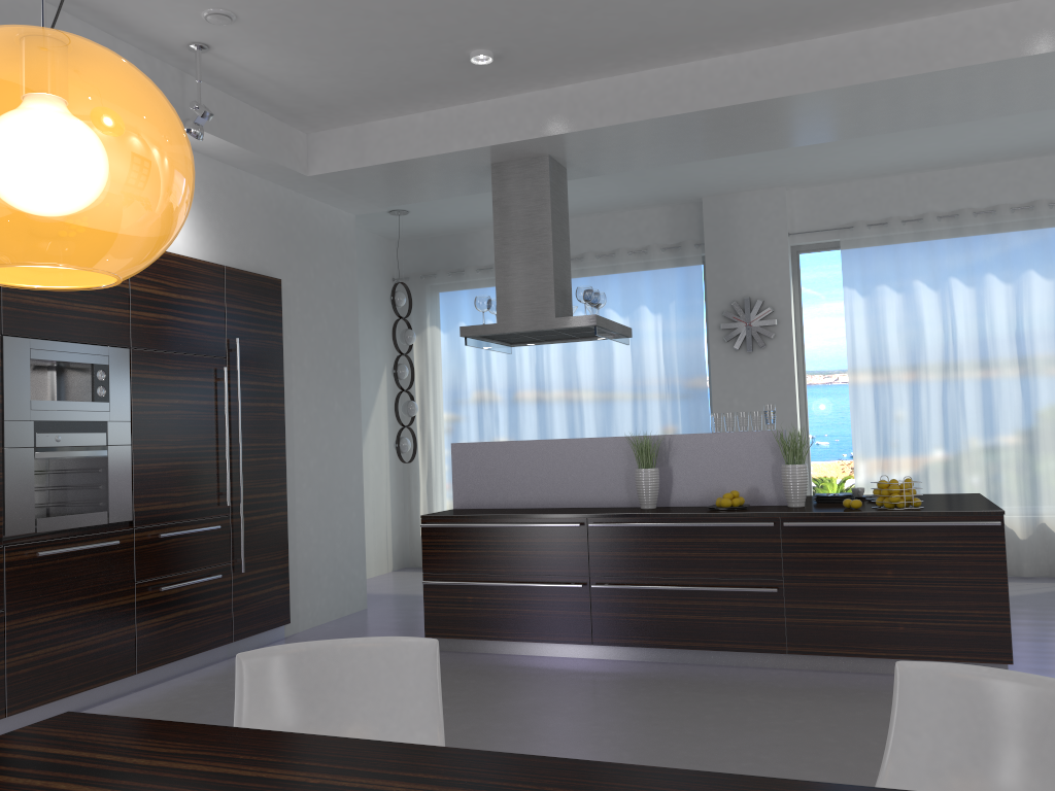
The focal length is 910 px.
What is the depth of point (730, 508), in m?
5.31
